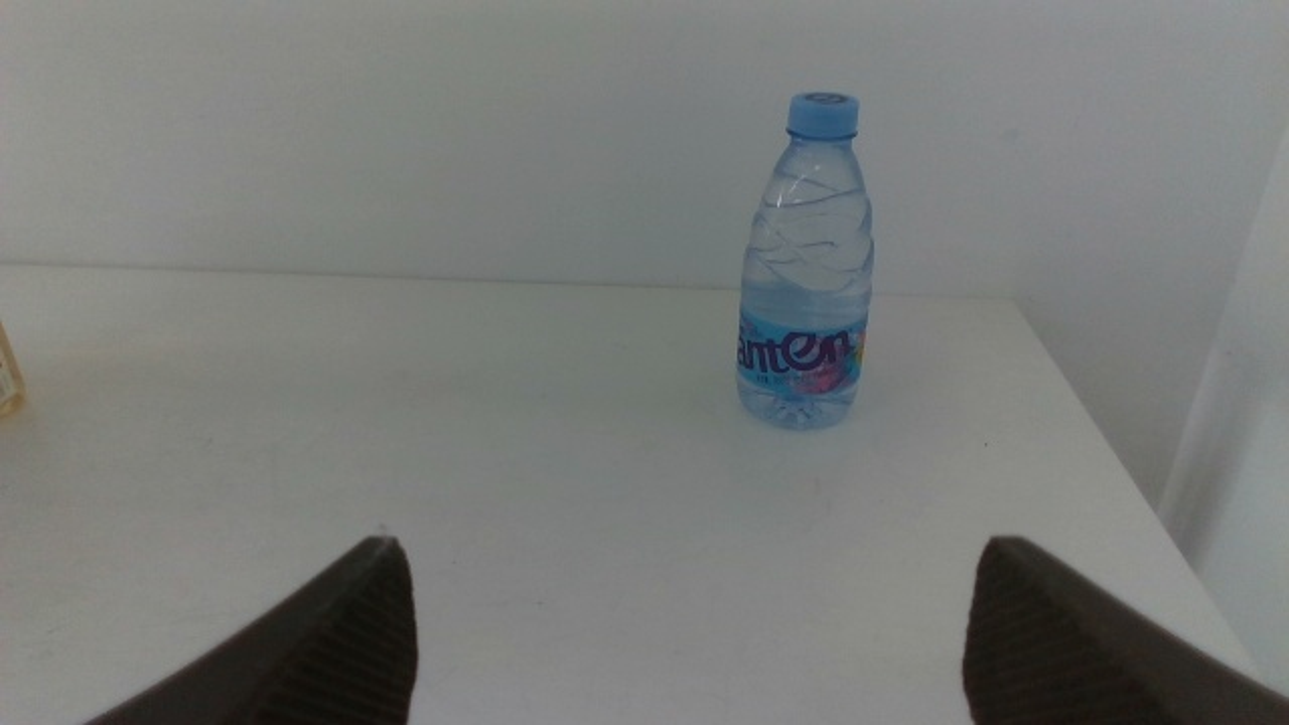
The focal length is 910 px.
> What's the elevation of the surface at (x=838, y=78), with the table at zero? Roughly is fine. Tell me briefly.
It's 14 cm up.
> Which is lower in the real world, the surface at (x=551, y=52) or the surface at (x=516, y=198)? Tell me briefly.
The surface at (x=516, y=198) is lower.
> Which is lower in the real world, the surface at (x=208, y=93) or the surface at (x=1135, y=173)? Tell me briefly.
It's the surface at (x=1135, y=173).
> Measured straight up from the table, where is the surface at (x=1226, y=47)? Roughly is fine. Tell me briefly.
Its height is 17 cm.
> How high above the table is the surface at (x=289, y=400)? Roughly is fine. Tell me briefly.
Its height is 0 cm.
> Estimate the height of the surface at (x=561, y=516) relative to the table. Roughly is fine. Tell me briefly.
It's 0 cm up.
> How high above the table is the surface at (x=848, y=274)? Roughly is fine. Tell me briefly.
Its height is 9 cm.
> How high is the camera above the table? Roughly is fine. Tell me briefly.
It's 25 cm up.
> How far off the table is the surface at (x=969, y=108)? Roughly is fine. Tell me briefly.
Its height is 13 cm.
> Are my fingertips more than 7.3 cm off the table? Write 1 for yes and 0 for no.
1.
